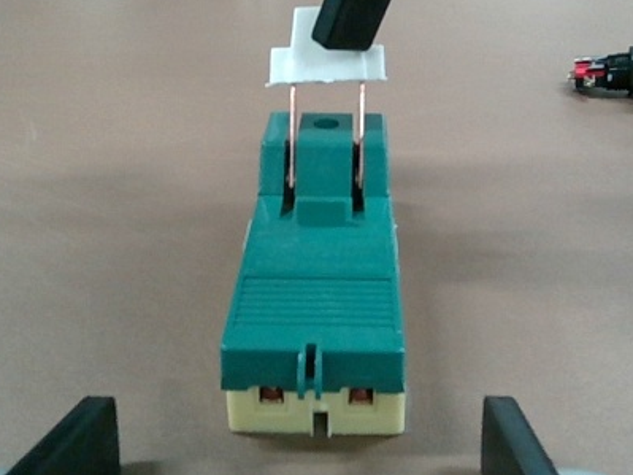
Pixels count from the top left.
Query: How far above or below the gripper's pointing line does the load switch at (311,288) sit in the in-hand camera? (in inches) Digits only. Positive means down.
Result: -1.6
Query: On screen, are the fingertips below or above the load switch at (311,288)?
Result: below
